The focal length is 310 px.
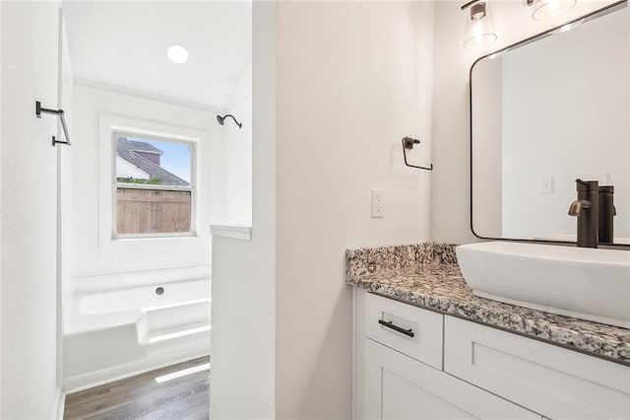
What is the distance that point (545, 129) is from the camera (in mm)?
1167

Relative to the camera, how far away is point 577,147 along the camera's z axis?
3.58 ft

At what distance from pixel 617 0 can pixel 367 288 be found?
1.25 metres

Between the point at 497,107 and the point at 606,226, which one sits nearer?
the point at 606,226

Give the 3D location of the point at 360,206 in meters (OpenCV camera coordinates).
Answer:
(0.18, -0.01, 1.20)

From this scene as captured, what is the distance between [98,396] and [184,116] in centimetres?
250

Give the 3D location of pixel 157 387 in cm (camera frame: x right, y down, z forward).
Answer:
(-107, 121, 211)

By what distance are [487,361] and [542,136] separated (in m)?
0.87

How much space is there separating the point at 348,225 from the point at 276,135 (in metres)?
0.42

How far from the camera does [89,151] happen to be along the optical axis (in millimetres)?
2734

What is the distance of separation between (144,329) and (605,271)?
8.81 feet

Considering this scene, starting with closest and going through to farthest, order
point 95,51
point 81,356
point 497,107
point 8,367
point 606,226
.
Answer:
point 8,367
point 606,226
point 497,107
point 81,356
point 95,51

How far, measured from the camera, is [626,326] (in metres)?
0.65

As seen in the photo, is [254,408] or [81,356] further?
[81,356]

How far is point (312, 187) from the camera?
1061mm

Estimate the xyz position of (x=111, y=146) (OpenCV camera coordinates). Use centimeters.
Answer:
(-190, -59, 289)

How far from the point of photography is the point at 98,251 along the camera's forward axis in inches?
110

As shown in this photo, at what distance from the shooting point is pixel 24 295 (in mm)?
879

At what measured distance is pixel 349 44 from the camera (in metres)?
1.16

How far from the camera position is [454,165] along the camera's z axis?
4.77 feet

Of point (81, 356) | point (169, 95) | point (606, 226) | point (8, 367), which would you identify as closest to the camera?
point (8, 367)

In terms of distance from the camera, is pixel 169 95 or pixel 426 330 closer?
pixel 426 330

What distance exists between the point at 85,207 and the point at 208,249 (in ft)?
3.84
